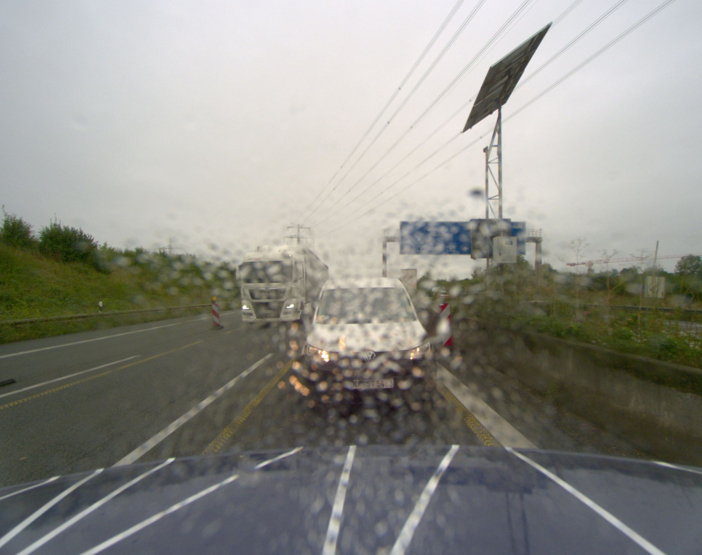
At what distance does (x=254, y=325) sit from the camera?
13.1 m

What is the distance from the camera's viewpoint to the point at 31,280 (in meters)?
18.8

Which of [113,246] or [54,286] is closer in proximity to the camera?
[54,286]

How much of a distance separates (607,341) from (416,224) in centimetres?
3544

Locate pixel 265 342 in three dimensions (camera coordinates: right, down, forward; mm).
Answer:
(-2845, 2196, 10108)

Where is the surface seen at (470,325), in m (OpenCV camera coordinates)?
(2.80, 1.12, 6.95)

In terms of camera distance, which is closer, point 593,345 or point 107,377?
point 593,345

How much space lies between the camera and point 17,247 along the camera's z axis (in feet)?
71.3

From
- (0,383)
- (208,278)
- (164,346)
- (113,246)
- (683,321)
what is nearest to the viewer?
(683,321)

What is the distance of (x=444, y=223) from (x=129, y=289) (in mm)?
33964

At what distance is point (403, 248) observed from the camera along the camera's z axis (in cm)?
3882

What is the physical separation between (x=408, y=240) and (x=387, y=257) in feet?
11.2

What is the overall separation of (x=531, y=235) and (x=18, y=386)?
46092mm

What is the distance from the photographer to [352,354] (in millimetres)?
3584

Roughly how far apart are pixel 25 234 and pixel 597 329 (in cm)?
3234

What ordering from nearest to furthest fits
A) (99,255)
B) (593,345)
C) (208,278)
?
(593,345) → (99,255) → (208,278)

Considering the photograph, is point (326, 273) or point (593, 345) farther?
point (326, 273)

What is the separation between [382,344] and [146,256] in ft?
134

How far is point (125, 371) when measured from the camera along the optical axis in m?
6.79

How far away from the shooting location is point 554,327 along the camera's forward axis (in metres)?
5.69

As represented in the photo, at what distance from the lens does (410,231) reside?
38.9 metres

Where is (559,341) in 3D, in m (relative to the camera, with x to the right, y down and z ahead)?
(2.90, 0.88, 4.12)

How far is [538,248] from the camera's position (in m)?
39.4
